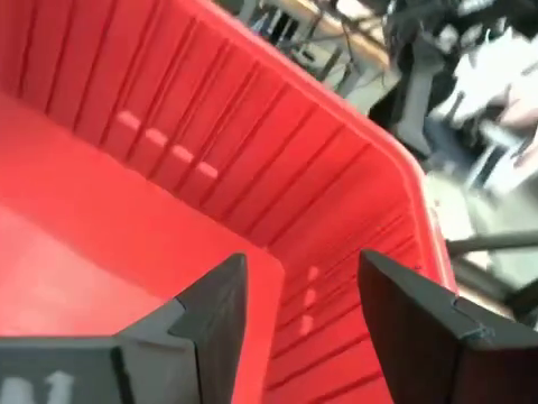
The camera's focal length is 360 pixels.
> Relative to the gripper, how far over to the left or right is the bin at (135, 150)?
Left by 16.2 centimetres
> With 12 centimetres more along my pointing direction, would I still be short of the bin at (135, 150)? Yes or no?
Yes
